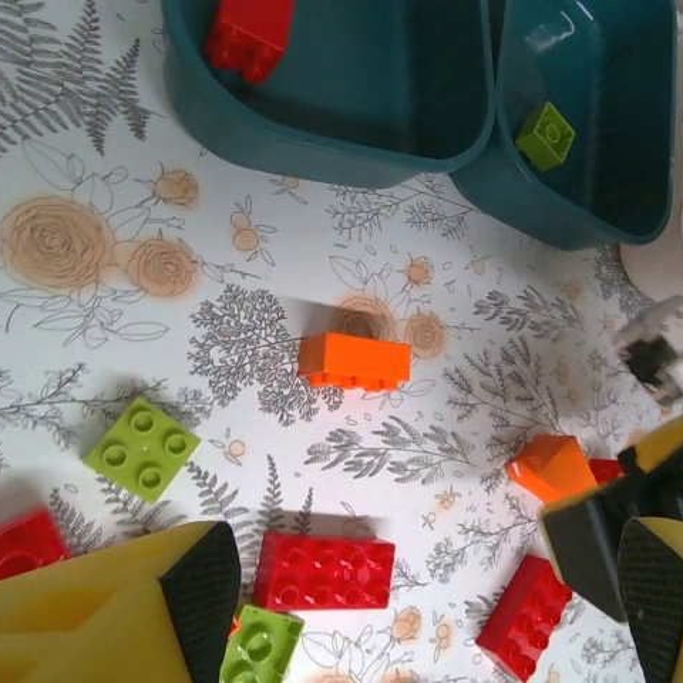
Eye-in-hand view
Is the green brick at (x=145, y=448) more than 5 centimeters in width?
No.
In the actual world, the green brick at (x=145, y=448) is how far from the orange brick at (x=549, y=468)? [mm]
It's about 222 millimeters.
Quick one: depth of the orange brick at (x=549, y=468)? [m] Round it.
The orange brick at (x=549, y=468) sits about 0.33 meters away.
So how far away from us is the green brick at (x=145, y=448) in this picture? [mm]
It's roughly 222 millimeters from the lens.
